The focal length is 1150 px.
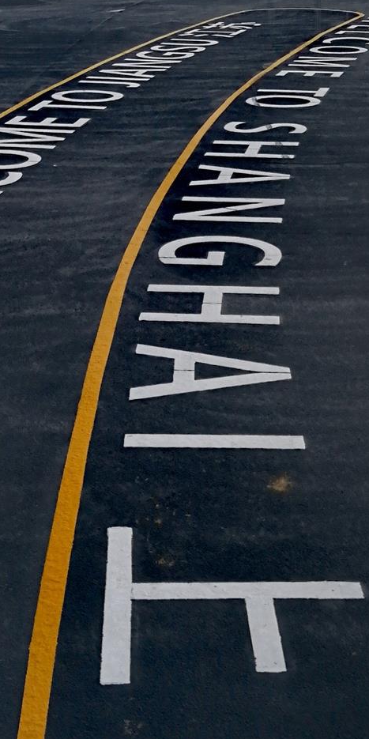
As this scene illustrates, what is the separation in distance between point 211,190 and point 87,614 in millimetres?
7772

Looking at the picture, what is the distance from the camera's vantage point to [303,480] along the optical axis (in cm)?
699

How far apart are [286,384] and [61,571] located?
2.71 metres

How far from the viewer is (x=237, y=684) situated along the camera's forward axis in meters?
5.25

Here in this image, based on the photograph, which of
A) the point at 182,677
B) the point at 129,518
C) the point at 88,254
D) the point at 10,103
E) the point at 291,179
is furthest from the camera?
the point at 10,103

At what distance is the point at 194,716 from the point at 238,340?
427 centimetres

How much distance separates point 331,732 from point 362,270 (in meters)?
6.01

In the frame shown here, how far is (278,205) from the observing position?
12213 millimetres

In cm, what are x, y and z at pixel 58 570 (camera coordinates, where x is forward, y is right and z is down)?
(610, -67, 106)

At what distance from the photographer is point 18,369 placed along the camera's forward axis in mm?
8479

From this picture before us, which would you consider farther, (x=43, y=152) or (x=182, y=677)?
(x=43, y=152)

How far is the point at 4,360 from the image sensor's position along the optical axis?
28.4 feet

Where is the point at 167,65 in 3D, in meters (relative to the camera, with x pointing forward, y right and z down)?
(20.24, -0.31, -5.32)

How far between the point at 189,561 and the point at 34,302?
4.16m

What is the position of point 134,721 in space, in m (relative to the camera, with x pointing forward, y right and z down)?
(5.02, -0.22, 1.53)

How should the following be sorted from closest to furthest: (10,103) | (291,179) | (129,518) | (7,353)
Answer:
(129,518) < (7,353) < (291,179) < (10,103)

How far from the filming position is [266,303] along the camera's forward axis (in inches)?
380

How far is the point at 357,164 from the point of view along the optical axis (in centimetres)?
1357

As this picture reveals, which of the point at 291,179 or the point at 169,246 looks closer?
the point at 169,246

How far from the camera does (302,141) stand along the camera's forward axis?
14.8 metres

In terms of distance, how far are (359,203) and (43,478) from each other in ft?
20.7

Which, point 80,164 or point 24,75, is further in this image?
point 24,75

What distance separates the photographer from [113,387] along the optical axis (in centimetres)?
815
